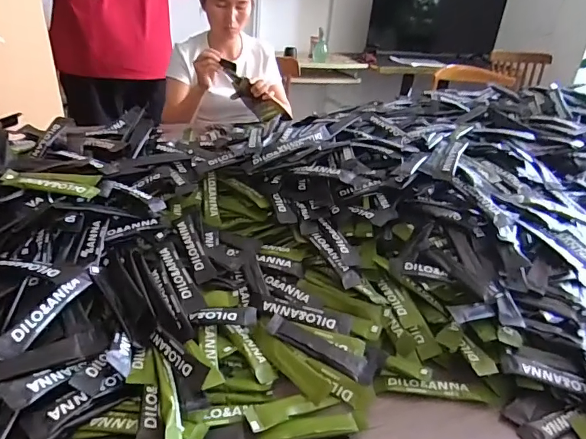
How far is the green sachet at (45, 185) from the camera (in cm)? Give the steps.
Edges: (0, 183), (100, 189)
Real size: about 12.5 cm
Size in the image = sqrt((100 - 0)^2 + (189 - 183)^2) = 100 px
Focal length: about 440 px
Depth = focal length * real size / size in the image = 440 * 12.5 / 100 = 55.0 cm
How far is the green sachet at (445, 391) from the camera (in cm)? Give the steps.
Edges: (375, 383), (498, 396)
Real size: about 13.2 cm
Size in the image = sqrt((498 - 375)^2 + (396 - 383)^2) = 124 px
Depth = focal length * real size / size in the image = 440 * 13.2 / 124 = 46.8 cm
